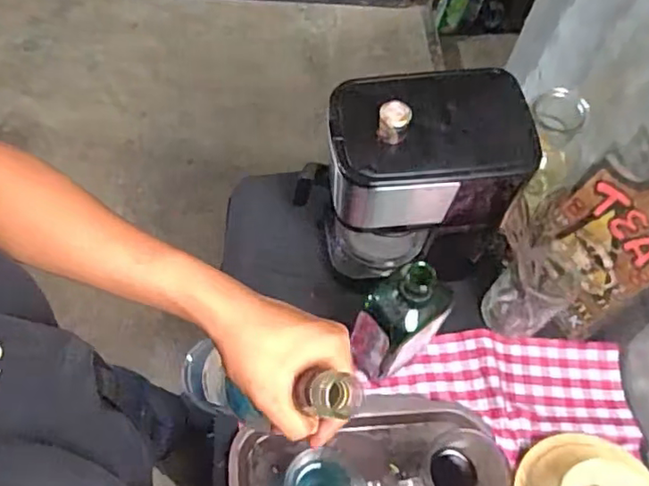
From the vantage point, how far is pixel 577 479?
59.4 centimetres

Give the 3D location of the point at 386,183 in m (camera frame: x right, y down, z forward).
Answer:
(0.058, -0.057, 0.573)

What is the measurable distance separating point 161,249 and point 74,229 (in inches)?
2.41

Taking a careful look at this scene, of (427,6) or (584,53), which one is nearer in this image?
(584,53)

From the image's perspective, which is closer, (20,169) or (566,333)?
(20,169)

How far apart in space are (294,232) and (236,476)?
1.111ft

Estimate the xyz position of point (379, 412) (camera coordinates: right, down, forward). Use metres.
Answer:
(0.064, 0.201, 0.700)

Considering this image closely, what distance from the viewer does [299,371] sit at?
0.374 metres

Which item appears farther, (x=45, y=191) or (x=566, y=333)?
(x=566, y=333)

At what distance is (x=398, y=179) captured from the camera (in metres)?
0.574

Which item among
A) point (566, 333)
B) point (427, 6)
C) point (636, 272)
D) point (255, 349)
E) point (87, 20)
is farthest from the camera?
point (427, 6)

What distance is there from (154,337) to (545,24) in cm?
116.0

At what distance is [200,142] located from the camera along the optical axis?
1790mm

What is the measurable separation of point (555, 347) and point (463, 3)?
2124 mm

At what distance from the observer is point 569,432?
0.699 metres

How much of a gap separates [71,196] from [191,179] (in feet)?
4.648

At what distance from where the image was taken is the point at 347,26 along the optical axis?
208.5 cm

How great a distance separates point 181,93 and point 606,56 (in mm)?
1357

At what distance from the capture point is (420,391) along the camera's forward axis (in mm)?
729

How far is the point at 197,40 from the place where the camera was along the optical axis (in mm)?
1958

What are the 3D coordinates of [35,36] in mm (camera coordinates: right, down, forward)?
(-991, -710, 1921)

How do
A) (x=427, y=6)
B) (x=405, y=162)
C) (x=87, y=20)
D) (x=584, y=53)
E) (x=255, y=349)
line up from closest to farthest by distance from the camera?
1. (x=255, y=349)
2. (x=405, y=162)
3. (x=584, y=53)
4. (x=87, y=20)
5. (x=427, y=6)

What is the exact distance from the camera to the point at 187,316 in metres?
0.393
